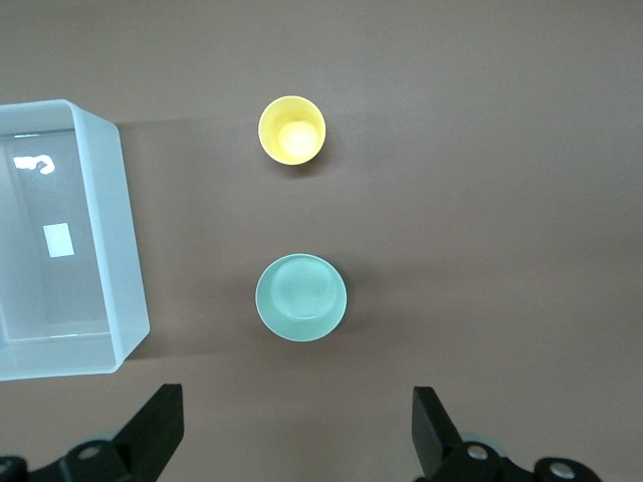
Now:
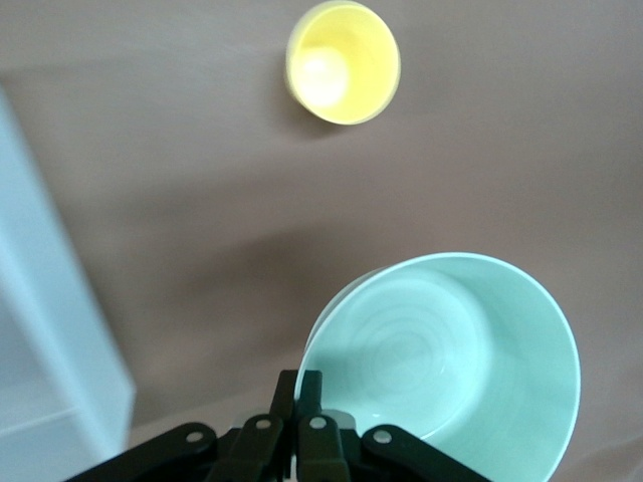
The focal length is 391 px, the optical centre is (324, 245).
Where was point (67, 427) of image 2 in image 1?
[104, 341]
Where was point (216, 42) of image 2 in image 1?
[235, 113]
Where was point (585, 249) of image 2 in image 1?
[521, 298]
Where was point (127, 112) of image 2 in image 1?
[178, 148]
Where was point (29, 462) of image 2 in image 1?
[78, 352]
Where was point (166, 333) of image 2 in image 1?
[176, 293]
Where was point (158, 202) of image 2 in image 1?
[186, 204]
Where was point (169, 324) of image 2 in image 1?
[179, 287]
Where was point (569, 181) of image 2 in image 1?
[500, 235]
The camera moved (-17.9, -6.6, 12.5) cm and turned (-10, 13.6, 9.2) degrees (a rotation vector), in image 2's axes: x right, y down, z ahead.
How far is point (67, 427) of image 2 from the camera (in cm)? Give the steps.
Same point in image 1: (104, 341)
Lens distortion: small
Without the rotation = (104, 341) rotated by (10, -13.6, -9.2) degrees = (-10, 328)
Parallax in y = 328 − 427 = -99 px
Pixels from centre = 328 − 245 = 83 px
Depth = (focal length × move down − pixels from centre × move ahead) / parallax = (391 × (-6.6) − 83 × 12.5) / (-99) = (-2580.6 − 1037.5) / (-99) = -3618.1 / (-99) = 36.5 cm
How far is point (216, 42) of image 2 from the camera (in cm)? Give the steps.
Same point in image 1: (235, 113)
Lens distortion: small
Without the rotation = (235, 113) rotated by (10, -13.6, -9.2) degrees = (87, 41)
Parallax in x = 87 − 216 = -129 px
Pixels from centre = 87 − 324 = -237 px
Depth = (focal length × move right − pixels from centre × move ahead) / parallax = (391 × (-17.9) − (-237) × 12.5) / (-129) = (-6998.9 − (-2962.5)) / (-129) = -4036.4 / (-129) = 31.3 cm
